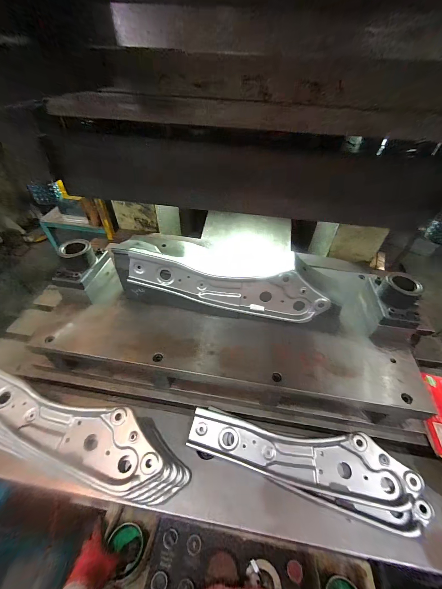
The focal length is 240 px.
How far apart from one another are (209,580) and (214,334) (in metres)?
0.455

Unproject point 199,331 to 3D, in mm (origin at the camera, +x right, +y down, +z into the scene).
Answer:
(-55, 92, 605)

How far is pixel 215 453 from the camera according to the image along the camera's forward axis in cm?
48.6

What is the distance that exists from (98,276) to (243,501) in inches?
23.50

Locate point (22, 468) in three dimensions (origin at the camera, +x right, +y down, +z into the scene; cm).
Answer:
(-36.4, 31.9, 44.3)

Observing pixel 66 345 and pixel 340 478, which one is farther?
pixel 66 345

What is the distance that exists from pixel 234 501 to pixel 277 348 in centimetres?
31.3

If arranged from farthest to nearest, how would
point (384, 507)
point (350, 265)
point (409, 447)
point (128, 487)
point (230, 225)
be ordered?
point (230, 225)
point (350, 265)
point (409, 447)
point (384, 507)
point (128, 487)

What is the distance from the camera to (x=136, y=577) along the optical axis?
1.538 feet

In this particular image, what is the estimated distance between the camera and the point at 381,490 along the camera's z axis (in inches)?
17.75

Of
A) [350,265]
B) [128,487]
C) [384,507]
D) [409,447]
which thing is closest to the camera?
[128,487]

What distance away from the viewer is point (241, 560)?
468mm

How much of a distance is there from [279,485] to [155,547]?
297 millimetres

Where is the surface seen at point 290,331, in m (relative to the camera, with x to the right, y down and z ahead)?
(0.173, 0.092, 0.596)

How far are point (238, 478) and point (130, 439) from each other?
22.2 centimetres

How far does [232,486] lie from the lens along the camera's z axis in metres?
0.462

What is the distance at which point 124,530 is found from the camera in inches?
20.16

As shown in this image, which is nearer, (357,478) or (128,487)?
(128,487)

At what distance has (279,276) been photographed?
0.500 m

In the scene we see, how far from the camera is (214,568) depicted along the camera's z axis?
45.6cm

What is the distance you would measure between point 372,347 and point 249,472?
14.49 inches

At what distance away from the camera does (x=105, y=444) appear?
1.402 feet

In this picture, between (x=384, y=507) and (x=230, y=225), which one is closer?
(x=384, y=507)
